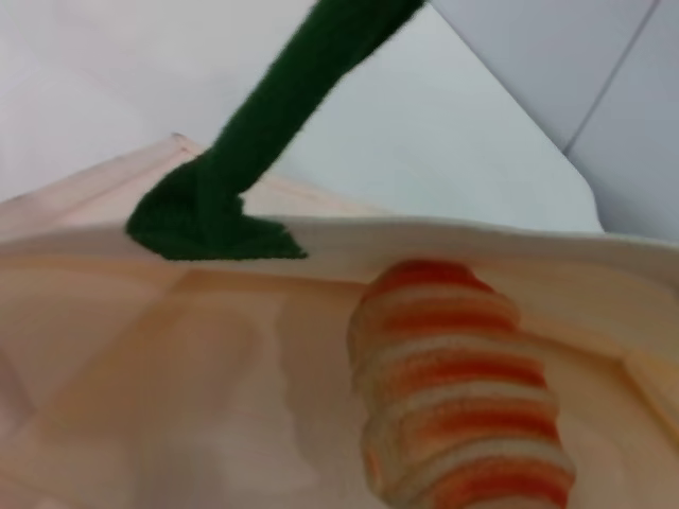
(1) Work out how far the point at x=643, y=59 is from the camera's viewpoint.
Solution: 471 mm
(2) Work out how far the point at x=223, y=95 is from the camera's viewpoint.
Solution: 477 mm
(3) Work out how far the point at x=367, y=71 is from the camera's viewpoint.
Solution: 551 mm
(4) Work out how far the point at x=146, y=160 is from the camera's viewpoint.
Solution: 410 mm
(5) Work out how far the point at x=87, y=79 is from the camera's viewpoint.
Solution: 454 mm
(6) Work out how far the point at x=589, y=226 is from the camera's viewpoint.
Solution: 478 mm
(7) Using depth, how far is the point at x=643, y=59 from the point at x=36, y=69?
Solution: 430 mm
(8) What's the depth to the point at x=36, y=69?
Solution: 448 mm
